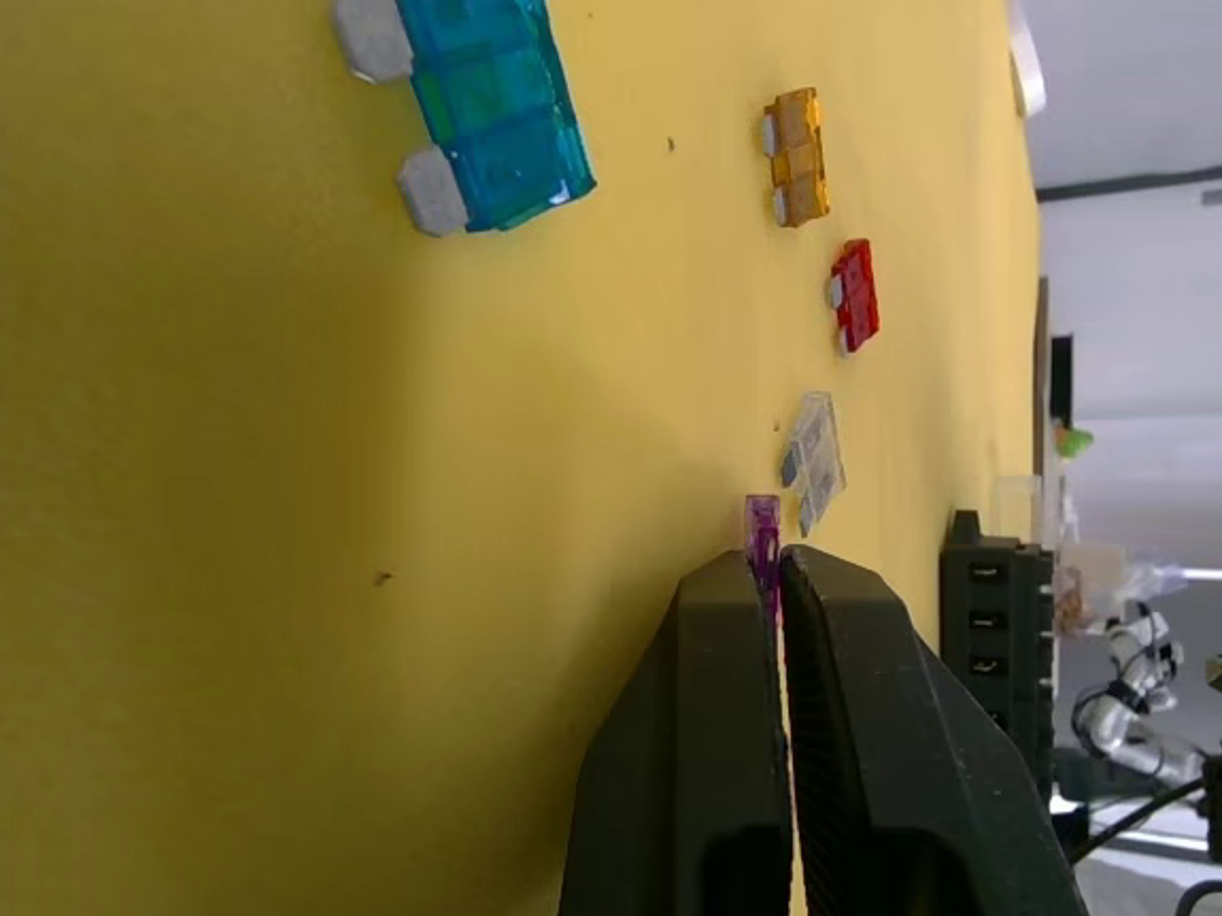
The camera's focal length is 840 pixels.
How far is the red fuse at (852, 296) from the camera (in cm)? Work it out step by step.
Real size: about 2.0 cm
Endpoints: (846, 244), (859, 347)
Size in the image = sqrt((859 - 846)^2 + (347 - 244)^2) = 104 px
Distance from the camera = focal length * real size / size in the image = 840 * 2.0 / 104 = 16.2 cm
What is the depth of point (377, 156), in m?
0.06
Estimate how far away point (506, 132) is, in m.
0.07
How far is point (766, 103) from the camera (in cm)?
12.4
